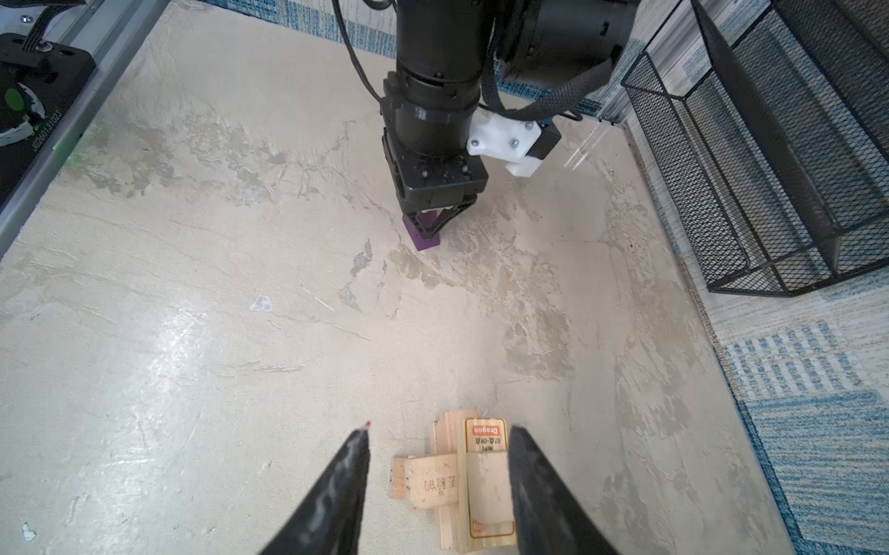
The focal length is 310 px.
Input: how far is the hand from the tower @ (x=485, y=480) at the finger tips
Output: 10.5 cm
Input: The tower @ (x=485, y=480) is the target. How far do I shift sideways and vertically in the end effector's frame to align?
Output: right 2.7 cm, down 9.0 cm
